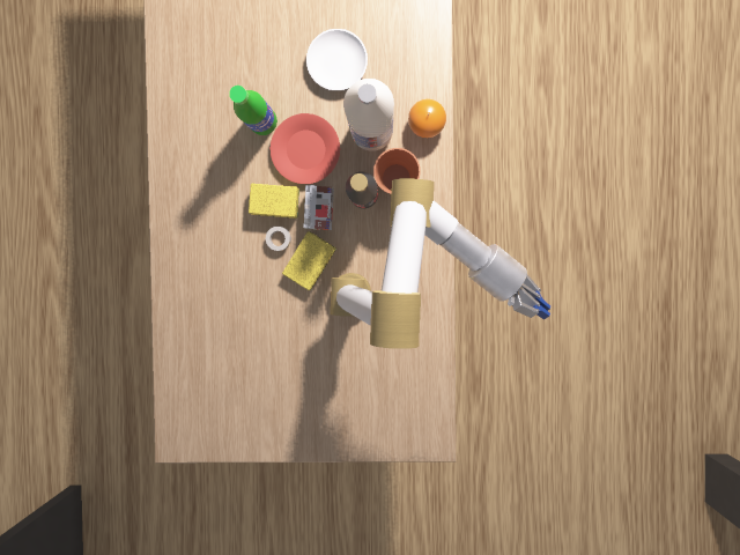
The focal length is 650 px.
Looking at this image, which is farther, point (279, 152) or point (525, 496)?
point (525, 496)

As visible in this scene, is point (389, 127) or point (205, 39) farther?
point (205, 39)

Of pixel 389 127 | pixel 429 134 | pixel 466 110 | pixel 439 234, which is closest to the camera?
pixel 439 234

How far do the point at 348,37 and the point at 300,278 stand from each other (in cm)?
50.6

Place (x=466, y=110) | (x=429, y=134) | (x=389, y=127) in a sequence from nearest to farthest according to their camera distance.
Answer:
(x=389, y=127)
(x=429, y=134)
(x=466, y=110)

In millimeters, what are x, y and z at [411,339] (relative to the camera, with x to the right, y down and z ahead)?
(51, 78, 817)

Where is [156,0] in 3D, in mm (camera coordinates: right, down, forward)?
(-447, -581, 1368)

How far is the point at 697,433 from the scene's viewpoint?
2.01 m

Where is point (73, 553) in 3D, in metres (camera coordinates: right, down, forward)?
(-0.912, 0.848, 2.006)

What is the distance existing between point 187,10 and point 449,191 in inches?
26.19

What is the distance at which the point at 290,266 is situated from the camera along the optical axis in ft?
4.43

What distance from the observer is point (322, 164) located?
4.471 feet

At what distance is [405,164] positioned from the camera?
1341 mm

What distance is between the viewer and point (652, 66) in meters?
1.97

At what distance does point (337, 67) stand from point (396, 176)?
25.7 cm

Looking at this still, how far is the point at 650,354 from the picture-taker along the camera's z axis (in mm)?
2003

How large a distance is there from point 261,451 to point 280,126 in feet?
2.26

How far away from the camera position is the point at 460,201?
2.00 metres

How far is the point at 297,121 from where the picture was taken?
135.5cm

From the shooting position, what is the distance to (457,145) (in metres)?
2.00

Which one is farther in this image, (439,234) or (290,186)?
(290,186)

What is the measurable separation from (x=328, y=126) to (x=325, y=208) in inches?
6.93

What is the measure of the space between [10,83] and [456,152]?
1.40m
